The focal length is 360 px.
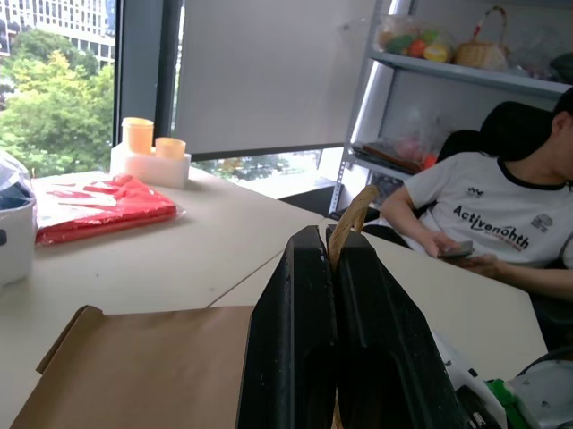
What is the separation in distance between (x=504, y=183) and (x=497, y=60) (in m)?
0.511

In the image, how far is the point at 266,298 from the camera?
6.9cm

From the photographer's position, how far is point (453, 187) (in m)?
0.957

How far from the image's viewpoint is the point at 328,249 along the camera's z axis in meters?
0.080

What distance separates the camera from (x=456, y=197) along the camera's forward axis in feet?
3.115

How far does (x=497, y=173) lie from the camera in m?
0.915

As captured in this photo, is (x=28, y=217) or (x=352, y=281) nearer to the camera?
(x=352, y=281)

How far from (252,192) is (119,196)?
32.0cm

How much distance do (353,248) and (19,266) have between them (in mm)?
409

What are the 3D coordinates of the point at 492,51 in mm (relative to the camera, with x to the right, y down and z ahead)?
(674, -533, 1154)

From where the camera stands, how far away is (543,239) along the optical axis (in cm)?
87.6

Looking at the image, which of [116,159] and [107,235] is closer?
[107,235]

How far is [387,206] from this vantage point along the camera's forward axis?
3.281 ft

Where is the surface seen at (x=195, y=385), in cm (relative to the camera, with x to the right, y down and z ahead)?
(-7.0, 13.2, 27.1)

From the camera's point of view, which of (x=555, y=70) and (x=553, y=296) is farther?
(x=555, y=70)

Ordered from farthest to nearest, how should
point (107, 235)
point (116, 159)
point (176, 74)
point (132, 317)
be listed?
point (176, 74)
point (116, 159)
point (107, 235)
point (132, 317)

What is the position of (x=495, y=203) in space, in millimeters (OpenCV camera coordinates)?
(537, -27, 910)

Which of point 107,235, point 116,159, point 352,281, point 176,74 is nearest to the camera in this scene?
point 352,281

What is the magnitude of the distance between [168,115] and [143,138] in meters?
0.366

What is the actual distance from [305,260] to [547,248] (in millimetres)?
1029

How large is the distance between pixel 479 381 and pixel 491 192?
2.737ft

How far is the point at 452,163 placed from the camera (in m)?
0.967

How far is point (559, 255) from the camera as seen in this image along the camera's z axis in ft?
2.870
